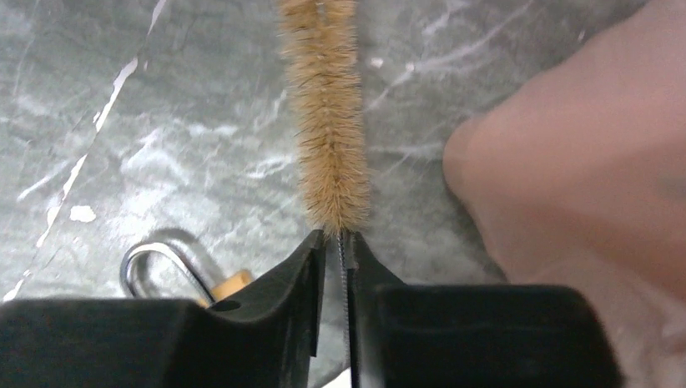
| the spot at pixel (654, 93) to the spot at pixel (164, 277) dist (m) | 0.219 |
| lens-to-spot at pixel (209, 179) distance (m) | 0.145 |
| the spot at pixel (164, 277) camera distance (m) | 0.151 |
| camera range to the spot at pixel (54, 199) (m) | 0.141 |
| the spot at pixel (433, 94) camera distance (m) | 0.147 |
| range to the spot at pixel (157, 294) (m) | 0.152 |
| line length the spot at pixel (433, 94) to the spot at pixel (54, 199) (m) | 0.155 |
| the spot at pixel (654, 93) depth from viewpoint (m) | 0.148 |
